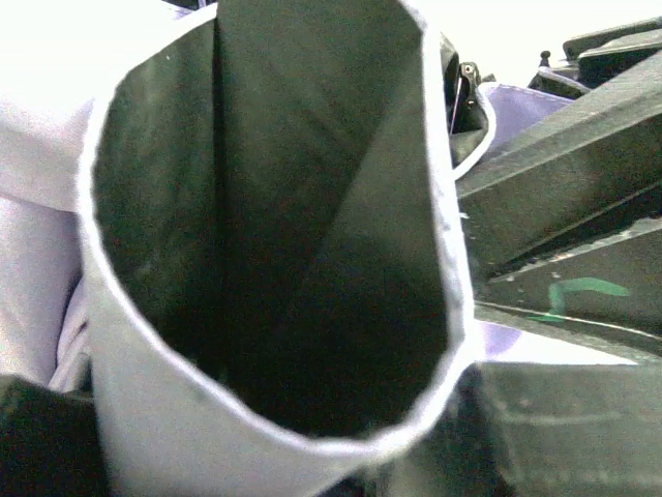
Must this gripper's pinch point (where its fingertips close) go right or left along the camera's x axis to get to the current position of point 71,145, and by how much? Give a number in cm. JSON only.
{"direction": "left", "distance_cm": 4.5}

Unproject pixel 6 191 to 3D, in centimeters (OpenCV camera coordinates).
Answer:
(-5.9, -1.1, 8.0)

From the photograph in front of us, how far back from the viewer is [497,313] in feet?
0.312

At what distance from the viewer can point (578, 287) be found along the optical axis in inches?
3.69

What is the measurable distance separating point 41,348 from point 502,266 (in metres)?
0.097

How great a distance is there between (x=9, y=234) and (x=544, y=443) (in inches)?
3.59

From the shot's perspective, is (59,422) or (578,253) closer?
(59,422)

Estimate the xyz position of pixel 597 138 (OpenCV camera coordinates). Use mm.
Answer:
(51, -21, 85)

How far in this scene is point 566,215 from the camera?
9.1 cm

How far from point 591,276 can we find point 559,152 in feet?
0.088

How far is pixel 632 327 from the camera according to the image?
97 millimetres

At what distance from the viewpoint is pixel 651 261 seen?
0.091 metres

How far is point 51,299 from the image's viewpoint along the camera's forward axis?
9.2 cm

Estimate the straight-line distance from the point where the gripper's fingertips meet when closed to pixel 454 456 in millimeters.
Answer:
120

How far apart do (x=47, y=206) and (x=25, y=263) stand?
0.039 feet

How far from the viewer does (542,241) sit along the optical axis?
93 mm

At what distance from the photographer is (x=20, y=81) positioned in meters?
0.079

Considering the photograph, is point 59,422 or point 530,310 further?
point 530,310

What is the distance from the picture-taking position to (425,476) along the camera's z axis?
3.0 cm

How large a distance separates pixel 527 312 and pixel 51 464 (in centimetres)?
9.0

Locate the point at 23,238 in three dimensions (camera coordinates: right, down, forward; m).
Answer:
(-0.059, -0.002, 0.084)

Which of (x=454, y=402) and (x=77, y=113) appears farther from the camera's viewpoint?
(x=77, y=113)

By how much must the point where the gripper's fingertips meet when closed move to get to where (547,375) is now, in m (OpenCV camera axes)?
(0.025, -0.008, -0.115)
